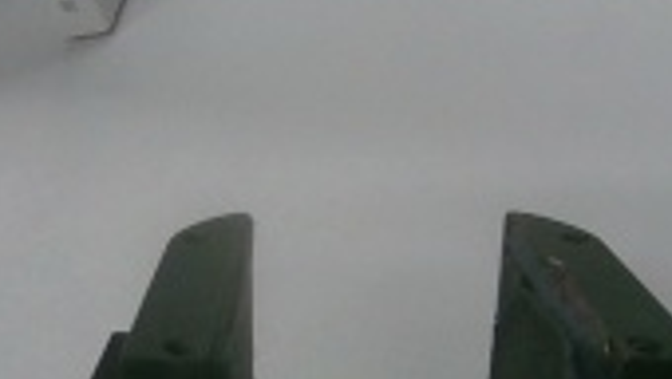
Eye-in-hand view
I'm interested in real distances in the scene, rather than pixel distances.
point 45,191 / point 480,353 distance: 12.2 cm
point 322,104 / point 211,377 distance: 14.9 cm
point 187,262 / point 488,234 distance: 10.0 cm
relative depth point 45,191 wrt point 480,353: 5.8 cm
additional distance point 179,96 beyond point 187,262: 14.1 cm
distance camera to point 488,234: 17.9 cm
point 211,377 z-depth: 7.2 cm
